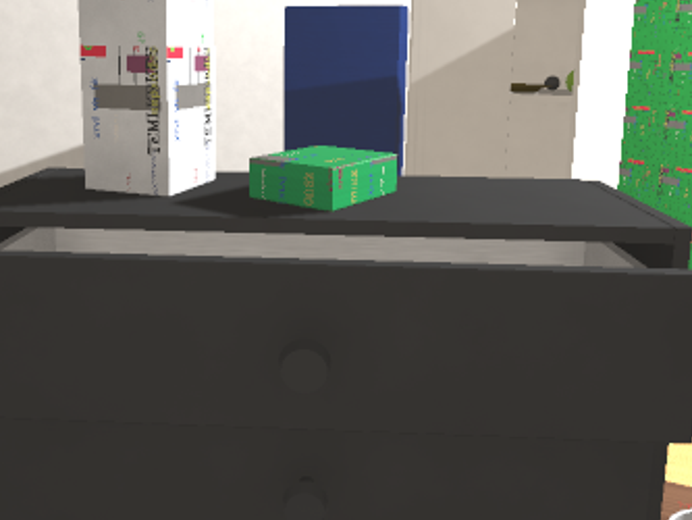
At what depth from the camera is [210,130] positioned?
1.735 feet

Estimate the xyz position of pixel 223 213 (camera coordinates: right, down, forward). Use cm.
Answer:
(-7.6, -2.9, 44.2)

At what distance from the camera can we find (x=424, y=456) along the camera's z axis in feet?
1.53

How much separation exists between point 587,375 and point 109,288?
10.35 inches

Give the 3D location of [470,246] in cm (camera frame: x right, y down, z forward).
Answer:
(9.3, -1.1, 54.8)

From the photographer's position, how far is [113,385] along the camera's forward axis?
1.327ft

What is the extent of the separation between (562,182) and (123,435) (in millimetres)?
375

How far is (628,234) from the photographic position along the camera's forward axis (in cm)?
43.9

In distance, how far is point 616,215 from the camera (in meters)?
0.47

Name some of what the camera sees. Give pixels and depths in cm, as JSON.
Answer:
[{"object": "box", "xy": [323, 177], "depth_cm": 45.0}]

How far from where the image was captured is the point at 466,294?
1.283 ft

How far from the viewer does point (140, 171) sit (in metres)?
0.48

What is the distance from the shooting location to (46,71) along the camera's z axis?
8.511 ft
